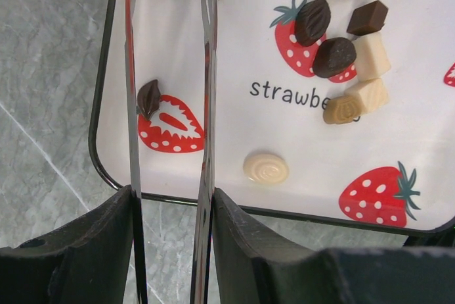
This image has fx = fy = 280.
How much reach is still needed along the approach axis to get level with the tray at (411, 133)?
A: 0.107 m B: 0.176 m
Answer: A: 0.107 m
tool tip to the round cream chocolate, distance please
A: 0.121 m B: 0.061 m C: 0.031 m
Answer: A: 0.121 m
From the wrist camera, does the tray show up left or right of the gripper?
A: right B: left
Answer: A: right
